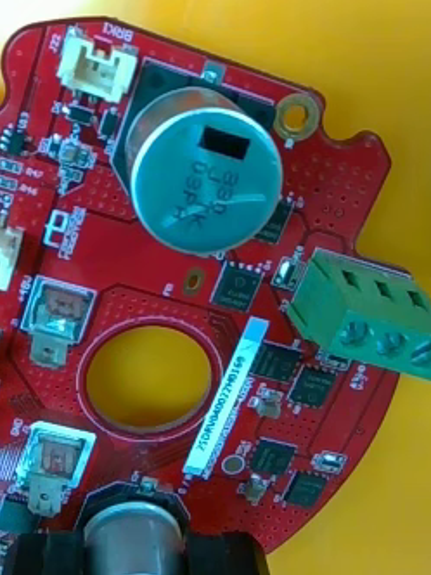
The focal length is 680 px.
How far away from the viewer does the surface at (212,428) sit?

Looks like 108 mm.

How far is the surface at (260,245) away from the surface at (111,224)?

~22 mm

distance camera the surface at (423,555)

Estimated at 128 mm.

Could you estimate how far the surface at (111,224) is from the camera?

I'd say 92 mm.

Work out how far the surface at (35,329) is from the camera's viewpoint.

97 mm or so.

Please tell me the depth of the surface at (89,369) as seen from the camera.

Estimated at 101 mm.

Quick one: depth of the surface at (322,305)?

Approximately 96 mm.

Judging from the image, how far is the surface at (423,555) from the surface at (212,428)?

Straight line: 49 mm.

